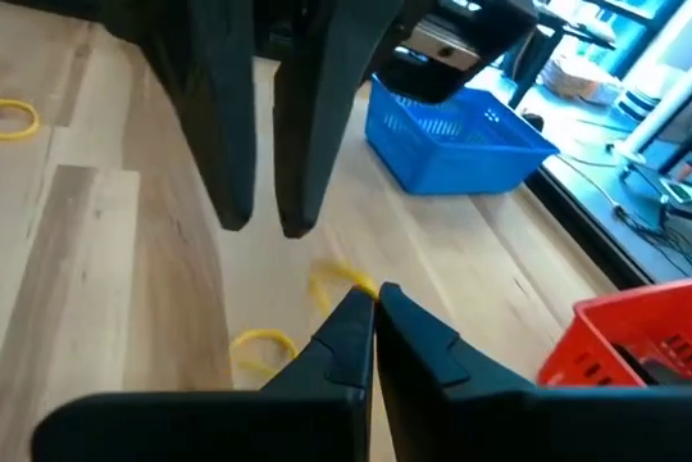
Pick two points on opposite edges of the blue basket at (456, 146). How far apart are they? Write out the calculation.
Physical size ~ 16.1 cm
Edges: (366, 132), (552, 154)
Apparent size = sqrt((552 - 366)**2 + (154 - 132)**2) = 187 px
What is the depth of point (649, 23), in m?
3.913
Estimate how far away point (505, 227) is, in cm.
35.4
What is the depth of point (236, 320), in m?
0.205
